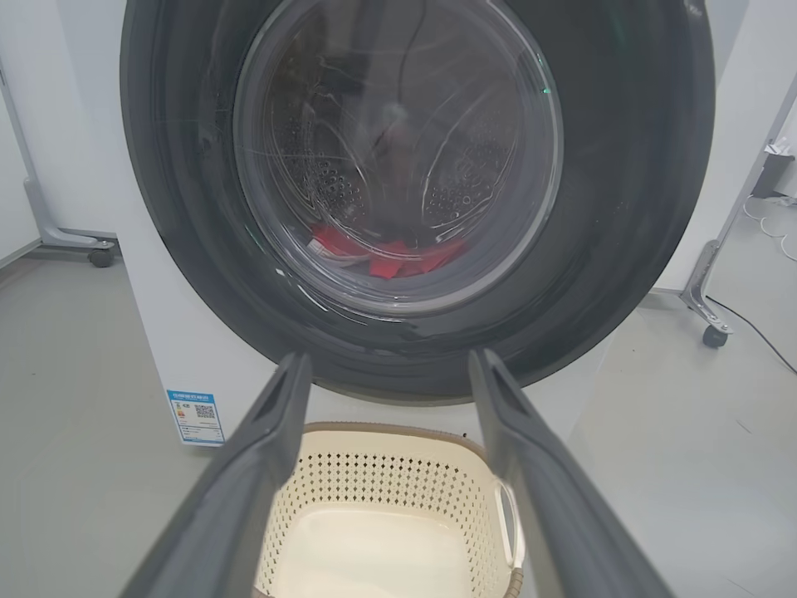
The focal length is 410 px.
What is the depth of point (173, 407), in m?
0.530
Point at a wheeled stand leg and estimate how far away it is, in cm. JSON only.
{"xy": [720, 330], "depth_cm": 91.7}
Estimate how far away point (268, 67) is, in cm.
34.3
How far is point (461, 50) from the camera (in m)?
0.340
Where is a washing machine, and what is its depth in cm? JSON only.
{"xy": [406, 167], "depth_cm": 41.4}
